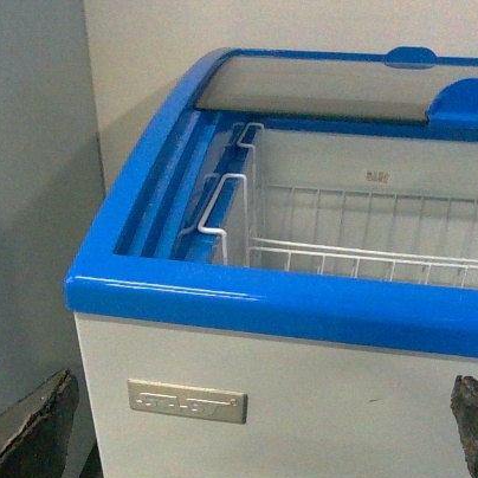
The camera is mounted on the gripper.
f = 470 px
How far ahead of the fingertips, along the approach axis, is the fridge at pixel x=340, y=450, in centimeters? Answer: That'd be 12.0 cm.
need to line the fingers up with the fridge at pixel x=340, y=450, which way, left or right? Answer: It's right for the fridge at pixel x=340, y=450.
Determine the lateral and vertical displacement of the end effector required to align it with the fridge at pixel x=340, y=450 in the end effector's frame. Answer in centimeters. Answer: It's 6.2 cm to the right and 15.5 cm down.
